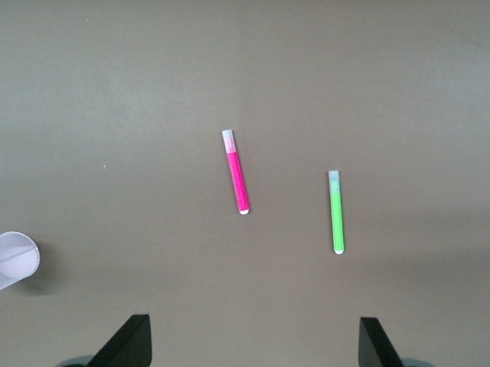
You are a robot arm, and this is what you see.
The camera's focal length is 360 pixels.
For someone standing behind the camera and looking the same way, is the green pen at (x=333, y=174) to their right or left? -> right
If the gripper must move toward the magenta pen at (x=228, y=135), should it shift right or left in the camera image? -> left
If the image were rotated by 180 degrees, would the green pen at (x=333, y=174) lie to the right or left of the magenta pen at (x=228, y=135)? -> left
